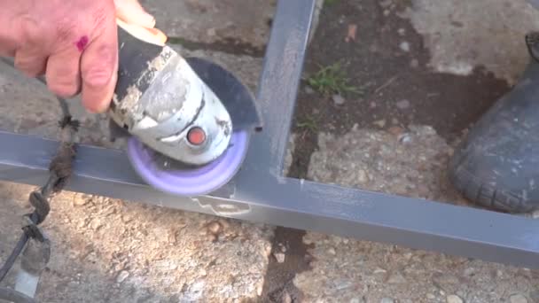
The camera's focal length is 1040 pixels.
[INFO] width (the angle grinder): 12.1 cm
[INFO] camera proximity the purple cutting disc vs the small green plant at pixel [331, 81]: the purple cutting disc
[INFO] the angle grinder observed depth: 93.7 cm
